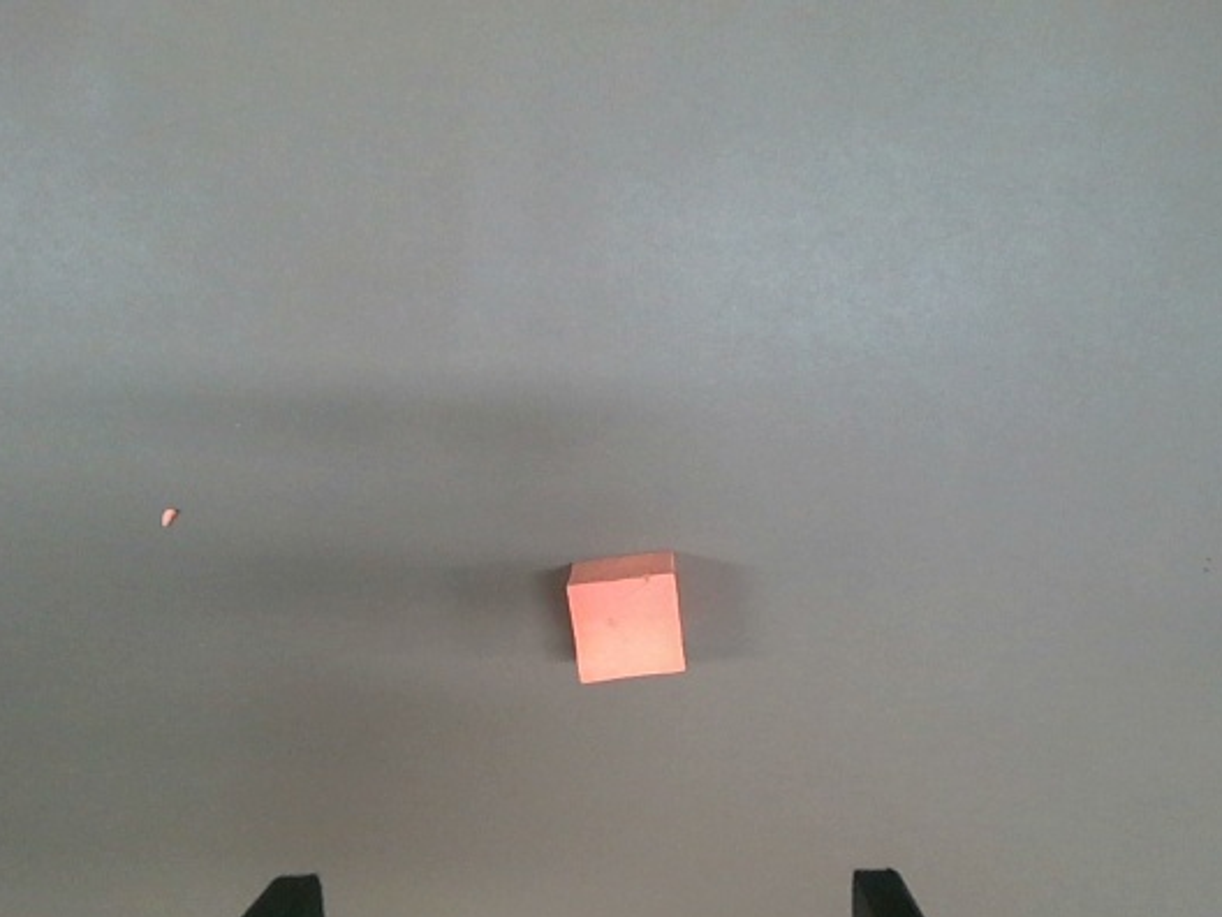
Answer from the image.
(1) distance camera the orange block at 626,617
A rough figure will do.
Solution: 51 cm.
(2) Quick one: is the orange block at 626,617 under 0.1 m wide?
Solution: Yep.
